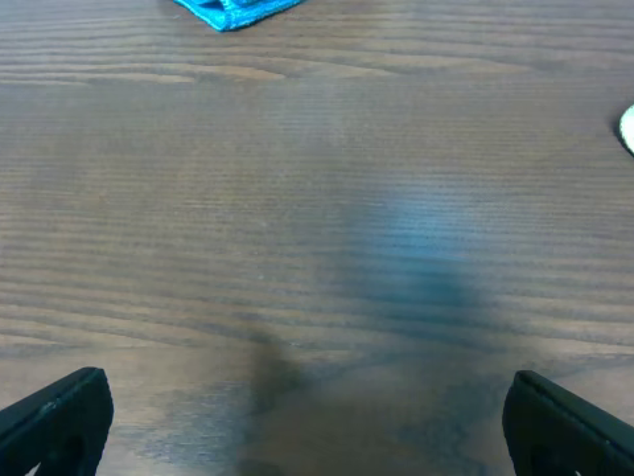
Depth of the spot at (625, 307) from the viewer (centimeters)?
19.3 centimetres
what depth is the spot at (385, 396) at
(in centimeters)
17.8 centimetres
please estimate depth for the spot at (292, 202)
(in centimeters)
22.9 centimetres
How far is the spot at (622, 450) from me, looking through this camera (centimeters)?
6.3 centimetres
